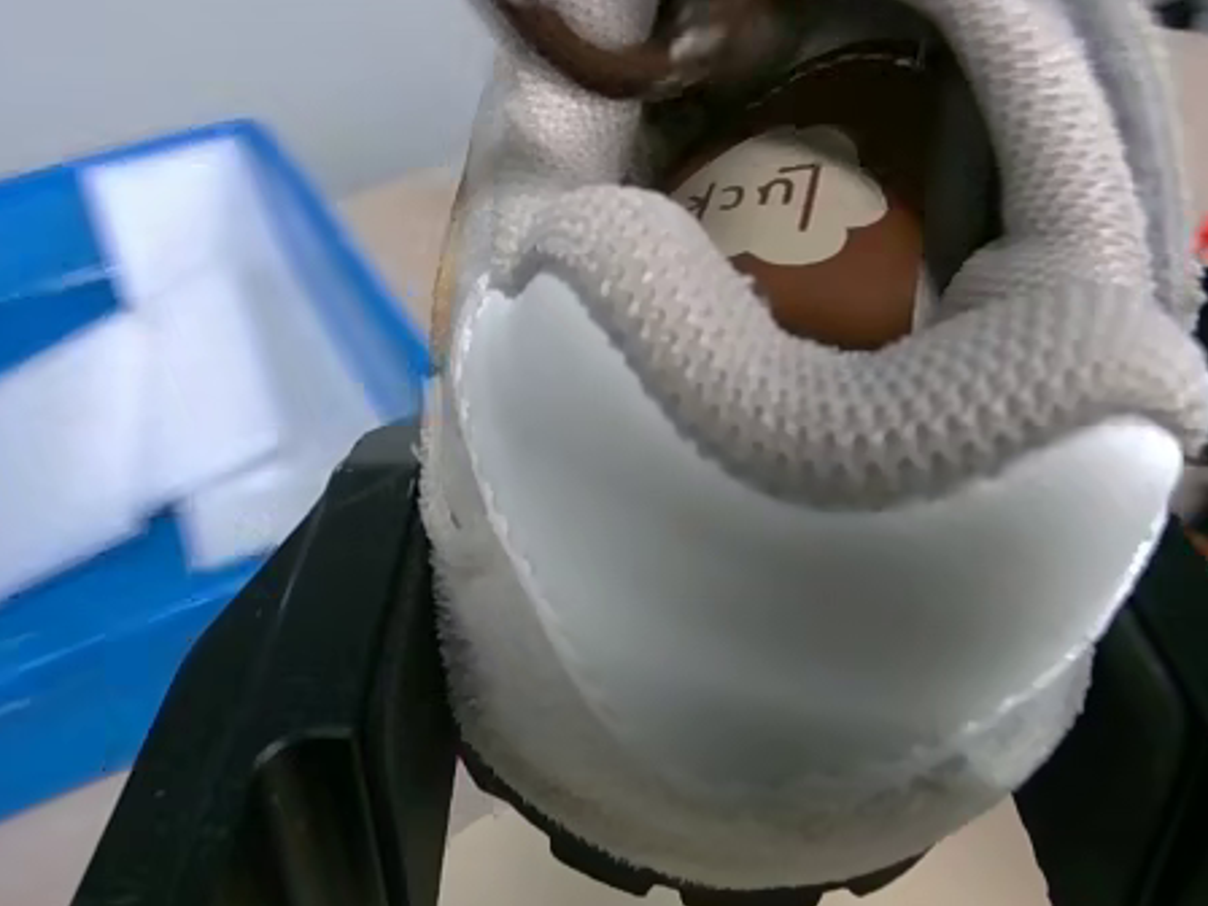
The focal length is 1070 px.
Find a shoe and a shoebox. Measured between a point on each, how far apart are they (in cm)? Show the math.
Shoe: at (780, 559), depth: about 5.6 cm
Shoebox: at (63, 389), depth: about 41.2 cm
Difference across the image: about 22.4 cm
Depth difference = 41.2 - 5.6 = 35.6 cm
Distance = sqrt(difference across the image^2 + depth difference^2) = sqrt(22.4^2 + 35.6^2) = 42.1 cm
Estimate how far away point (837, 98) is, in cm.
7.9
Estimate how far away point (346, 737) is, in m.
0.059
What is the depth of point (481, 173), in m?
0.072
